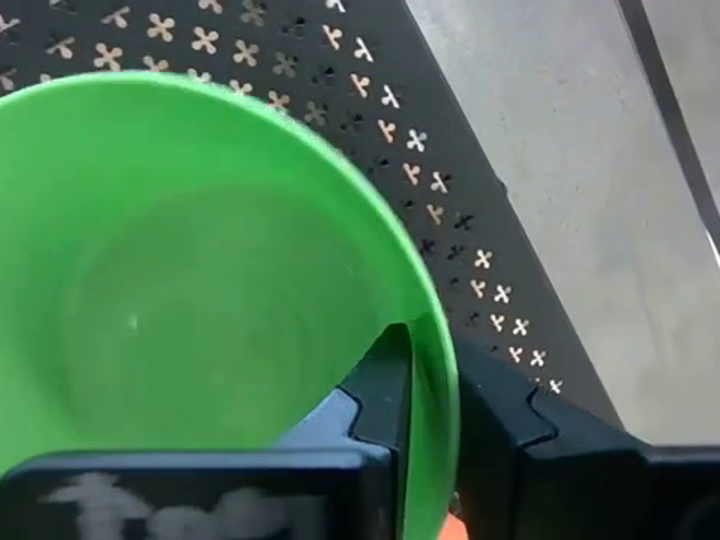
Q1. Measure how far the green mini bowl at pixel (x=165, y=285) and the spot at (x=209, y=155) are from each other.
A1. Roughly 42 mm in a straight line.

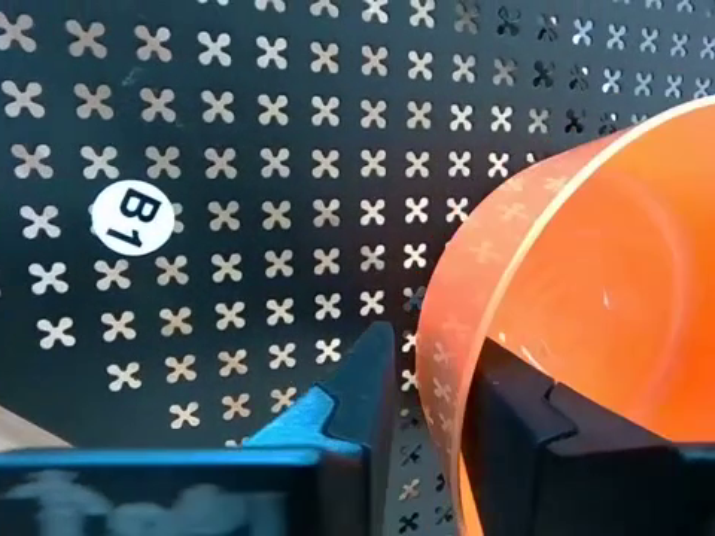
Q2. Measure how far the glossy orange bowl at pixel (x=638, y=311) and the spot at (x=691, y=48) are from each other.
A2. Roughly 78 mm in a straight line.

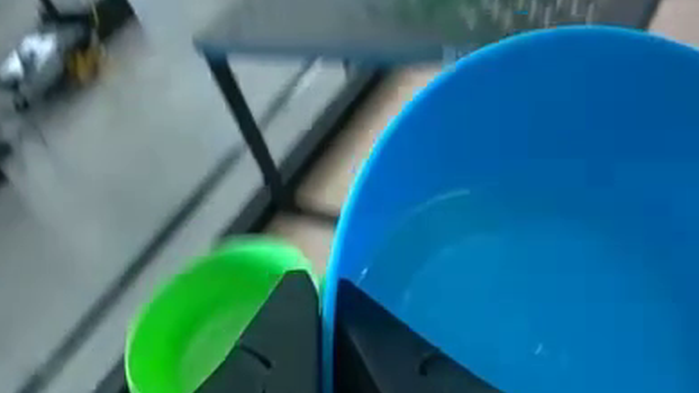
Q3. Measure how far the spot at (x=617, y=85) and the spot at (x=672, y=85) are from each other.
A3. Roughly 11 mm in a straight line.

